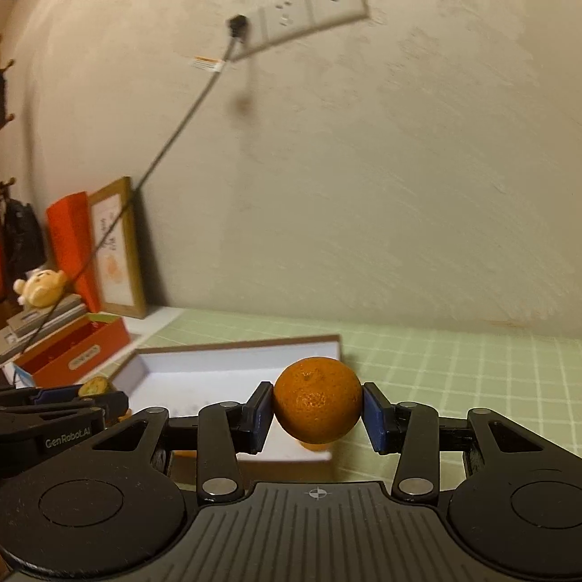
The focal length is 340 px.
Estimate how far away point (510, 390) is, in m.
0.33
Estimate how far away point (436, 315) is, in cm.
50.4
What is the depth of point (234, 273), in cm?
65.8
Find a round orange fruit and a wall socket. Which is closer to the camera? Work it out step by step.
Round orange fruit: pixel (317, 392), depth ≈ 11.7 cm
Wall socket: pixel (279, 21), depth ≈ 39.1 cm
Depths: 11.7 < 39.1
Answer: round orange fruit
